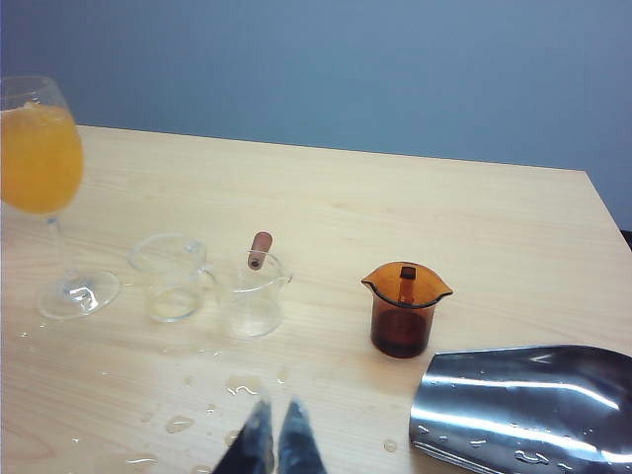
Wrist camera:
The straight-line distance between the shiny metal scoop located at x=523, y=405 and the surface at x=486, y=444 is 4.1 cm.
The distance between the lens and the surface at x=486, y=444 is 29.8 cm.
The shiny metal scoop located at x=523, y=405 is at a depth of 31.4 cm.
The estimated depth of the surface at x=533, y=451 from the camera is 29.1 cm.
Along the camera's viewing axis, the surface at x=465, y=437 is 30.4 cm out.
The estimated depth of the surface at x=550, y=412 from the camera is 30.7 cm.
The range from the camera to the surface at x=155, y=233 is 53.7 cm.
